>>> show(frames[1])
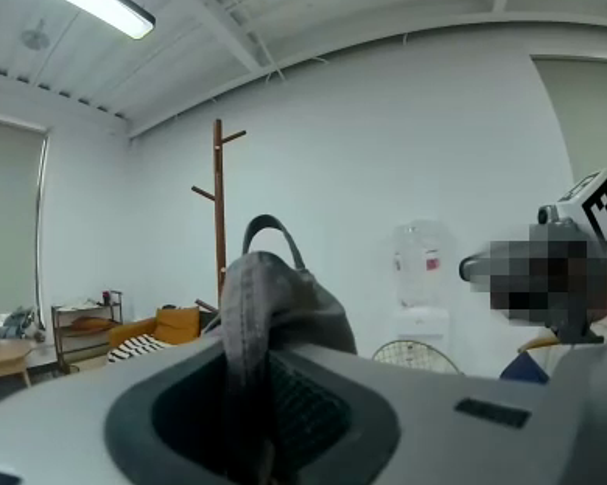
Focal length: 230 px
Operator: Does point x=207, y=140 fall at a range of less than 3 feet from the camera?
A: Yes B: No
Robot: B: No
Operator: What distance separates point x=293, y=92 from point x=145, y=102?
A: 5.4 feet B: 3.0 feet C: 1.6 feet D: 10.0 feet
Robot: A: 5.4 feet
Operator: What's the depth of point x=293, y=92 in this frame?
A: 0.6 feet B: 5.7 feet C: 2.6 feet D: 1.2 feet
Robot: B: 5.7 feet
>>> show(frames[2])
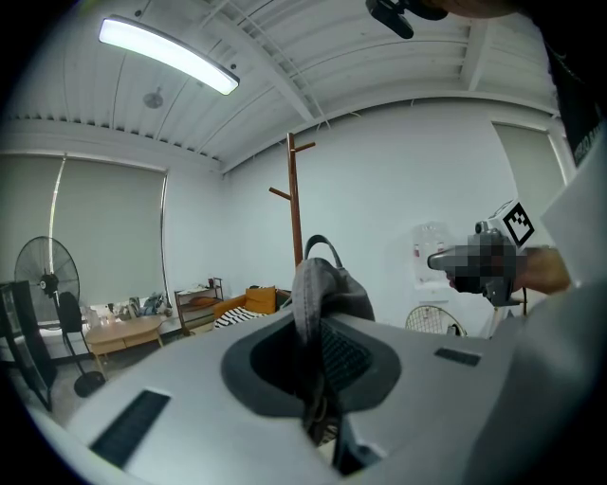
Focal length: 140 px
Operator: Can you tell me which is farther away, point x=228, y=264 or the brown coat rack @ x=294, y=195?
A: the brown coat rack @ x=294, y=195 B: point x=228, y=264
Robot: B: point x=228, y=264
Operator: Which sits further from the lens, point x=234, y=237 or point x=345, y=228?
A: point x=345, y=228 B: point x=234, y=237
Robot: B: point x=234, y=237
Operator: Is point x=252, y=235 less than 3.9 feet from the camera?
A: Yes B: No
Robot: B: No
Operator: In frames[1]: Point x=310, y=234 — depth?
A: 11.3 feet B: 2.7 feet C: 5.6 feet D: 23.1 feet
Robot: C: 5.6 feet
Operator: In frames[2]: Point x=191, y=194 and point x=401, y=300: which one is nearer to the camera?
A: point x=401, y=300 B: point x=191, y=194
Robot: A: point x=401, y=300
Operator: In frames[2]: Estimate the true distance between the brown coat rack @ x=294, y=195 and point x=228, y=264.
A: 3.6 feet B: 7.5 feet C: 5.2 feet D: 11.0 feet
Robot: B: 7.5 feet
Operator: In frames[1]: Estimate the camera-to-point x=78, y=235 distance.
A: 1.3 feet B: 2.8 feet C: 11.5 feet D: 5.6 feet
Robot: D: 5.6 feet
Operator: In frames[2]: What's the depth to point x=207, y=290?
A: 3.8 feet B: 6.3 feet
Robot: B: 6.3 feet
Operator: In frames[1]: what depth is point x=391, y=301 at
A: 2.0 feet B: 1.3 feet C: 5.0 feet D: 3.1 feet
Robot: C: 5.0 feet
